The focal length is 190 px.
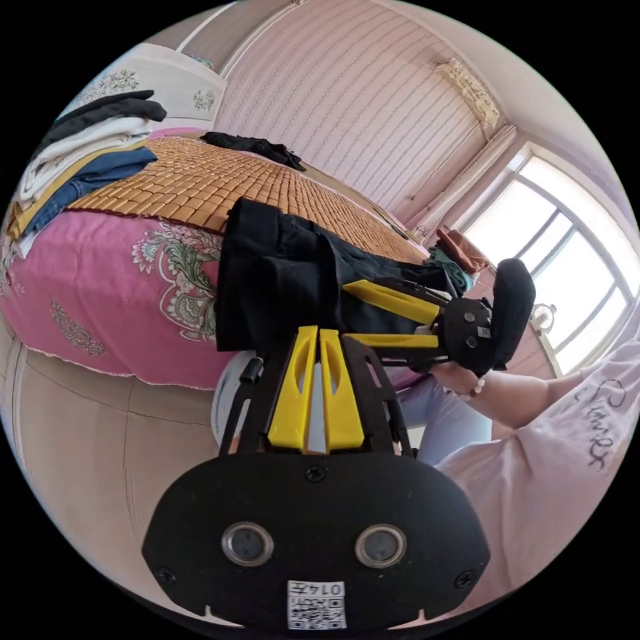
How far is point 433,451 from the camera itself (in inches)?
18.12

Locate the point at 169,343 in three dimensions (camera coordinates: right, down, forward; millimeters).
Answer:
(-260, 28, 253)

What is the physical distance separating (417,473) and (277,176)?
1009 mm

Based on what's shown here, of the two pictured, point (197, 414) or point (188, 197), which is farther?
point (197, 414)

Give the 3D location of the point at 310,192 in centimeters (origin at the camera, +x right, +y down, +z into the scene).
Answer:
(-6.1, -65.1, 77.5)

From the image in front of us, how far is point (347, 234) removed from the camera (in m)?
0.582

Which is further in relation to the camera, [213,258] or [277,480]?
[213,258]

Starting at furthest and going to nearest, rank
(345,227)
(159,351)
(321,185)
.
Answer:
(321,185) > (345,227) > (159,351)

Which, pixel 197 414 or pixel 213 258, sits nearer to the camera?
pixel 213 258

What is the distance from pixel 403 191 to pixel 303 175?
210.5cm

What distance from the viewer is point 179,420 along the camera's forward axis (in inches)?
22.57

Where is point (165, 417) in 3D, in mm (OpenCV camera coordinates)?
(-637, 367, 544)

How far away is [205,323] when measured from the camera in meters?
0.242

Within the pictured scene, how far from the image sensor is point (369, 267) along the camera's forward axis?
1.437 ft

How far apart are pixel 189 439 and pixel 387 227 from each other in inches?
70.43

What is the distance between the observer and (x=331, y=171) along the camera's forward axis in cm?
201.8

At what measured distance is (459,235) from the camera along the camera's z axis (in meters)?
1.030

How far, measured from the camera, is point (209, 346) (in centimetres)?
27.2

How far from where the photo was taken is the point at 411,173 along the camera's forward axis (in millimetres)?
2033

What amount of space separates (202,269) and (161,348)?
0.174 meters

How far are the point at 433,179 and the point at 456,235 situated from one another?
207.7 cm

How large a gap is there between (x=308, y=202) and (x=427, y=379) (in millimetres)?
871

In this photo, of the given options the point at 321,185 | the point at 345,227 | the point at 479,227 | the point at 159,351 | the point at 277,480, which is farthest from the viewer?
the point at 479,227
